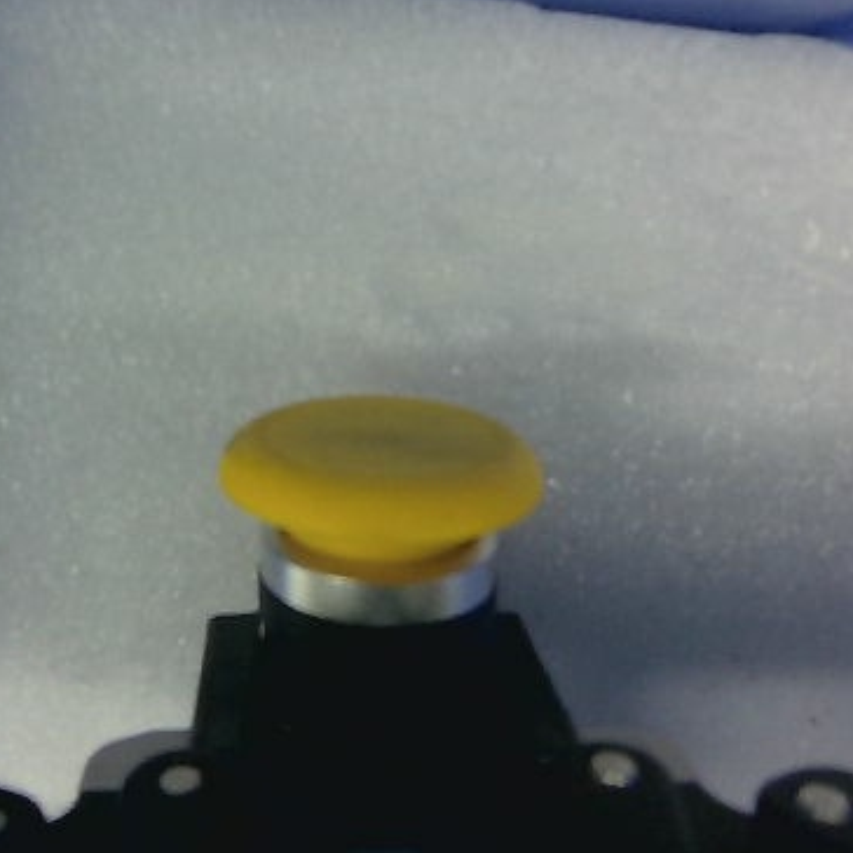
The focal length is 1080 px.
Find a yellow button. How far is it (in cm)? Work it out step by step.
Position in the image: (373, 479)
Endpoints: (223, 480), (542, 480)
Size in the image = 542 - 223 = 319 px
Real size ~ 4.5 cm
Distance from the camera = focal length * real size / size in the image = 1080 * 4.5 / 319 = 15.2 cm
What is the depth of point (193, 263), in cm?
18.5
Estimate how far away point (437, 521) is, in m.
0.144
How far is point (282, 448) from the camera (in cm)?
15.5
